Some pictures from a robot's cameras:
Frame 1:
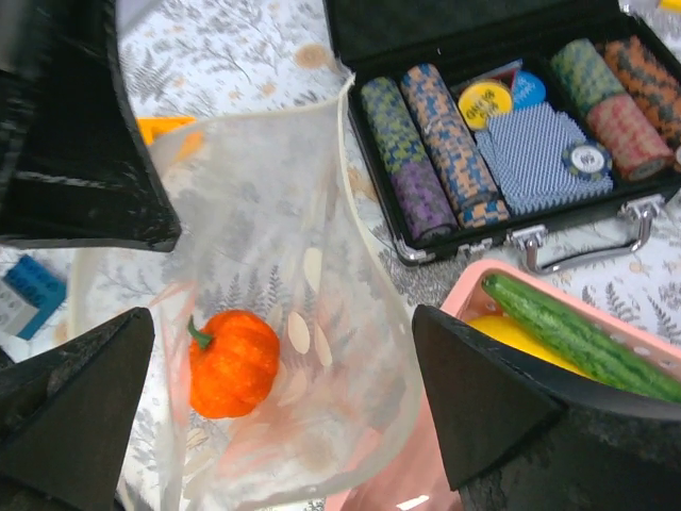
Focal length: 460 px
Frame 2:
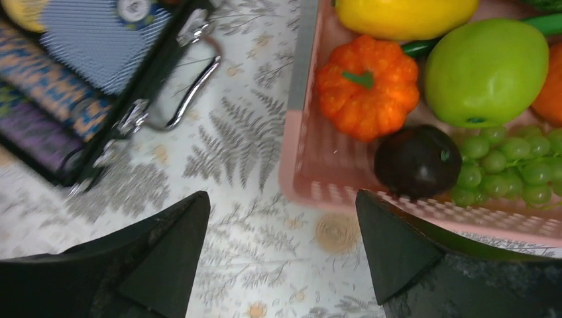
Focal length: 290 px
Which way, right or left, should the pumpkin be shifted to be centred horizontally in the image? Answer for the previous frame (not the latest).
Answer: right
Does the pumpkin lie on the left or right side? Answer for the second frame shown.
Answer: right
